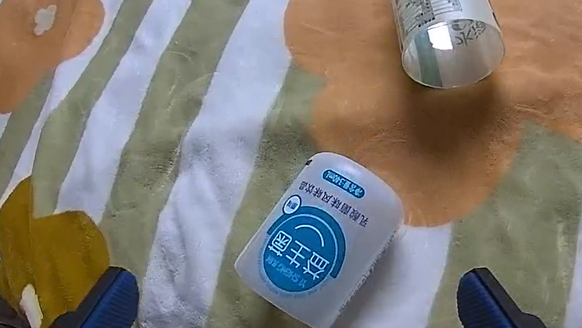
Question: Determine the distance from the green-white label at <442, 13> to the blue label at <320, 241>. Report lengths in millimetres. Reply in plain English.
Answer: The green-white label at <442, 13> and the blue label at <320, 241> are 130 mm apart.

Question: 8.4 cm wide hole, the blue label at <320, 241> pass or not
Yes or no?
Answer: yes

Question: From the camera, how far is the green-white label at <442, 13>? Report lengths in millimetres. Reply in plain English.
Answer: Looking through the camera, the green-white label at <442, 13> is about 184 mm away.

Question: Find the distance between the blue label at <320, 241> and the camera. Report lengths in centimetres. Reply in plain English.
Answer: The depth of the blue label at <320, 241> is 17.3 cm.

